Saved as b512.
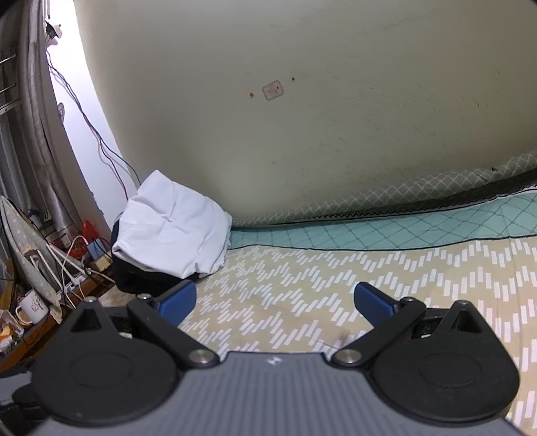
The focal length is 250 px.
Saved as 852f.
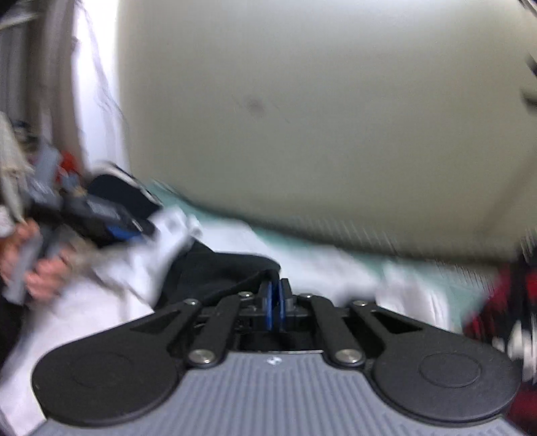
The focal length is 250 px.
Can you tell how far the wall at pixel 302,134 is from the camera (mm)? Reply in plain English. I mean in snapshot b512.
The distance from the camera to the wall at pixel 302,134 is 365 millimetres.

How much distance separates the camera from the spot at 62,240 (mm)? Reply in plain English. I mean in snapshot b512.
Looking through the camera, the spot at 62,240 is about 696 millimetres away.

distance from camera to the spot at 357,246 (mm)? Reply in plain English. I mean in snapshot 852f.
The spot at 357,246 is at a depth of 321 millimetres.

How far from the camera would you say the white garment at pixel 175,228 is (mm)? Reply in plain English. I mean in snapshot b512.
Measured from the camera, the white garment at pixel 175,228 is 351 millimetres away.

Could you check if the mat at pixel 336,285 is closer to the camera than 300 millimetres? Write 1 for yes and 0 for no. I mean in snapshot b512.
1

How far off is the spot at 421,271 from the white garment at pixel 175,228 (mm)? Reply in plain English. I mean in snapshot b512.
The direct distance between the white garment at pixel 175,228 and the spot at 421,271 works out to 324 millimetres.

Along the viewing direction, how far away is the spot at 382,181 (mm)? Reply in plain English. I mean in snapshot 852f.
The estimated depth of the spot at 382,181 from the camera is 311 millimetres.

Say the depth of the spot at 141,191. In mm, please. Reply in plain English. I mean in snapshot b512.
The spot at 141,191 sits 356 millimetres from the camera.

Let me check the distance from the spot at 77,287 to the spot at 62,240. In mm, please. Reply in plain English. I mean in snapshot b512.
The real-world distance between the spot at 77,287 and the spot at 62,240 is approximately 311 millimetres.

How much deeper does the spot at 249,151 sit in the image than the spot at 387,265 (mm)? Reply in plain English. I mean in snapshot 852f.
From the viewpoint, the spot at 249,151 is farther than the spot at 387,265 by approximately 127 millimetres.

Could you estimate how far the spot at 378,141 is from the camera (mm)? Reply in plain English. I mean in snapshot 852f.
Looking through the camera, the spot at 378,141 is about 290 millimetres away.

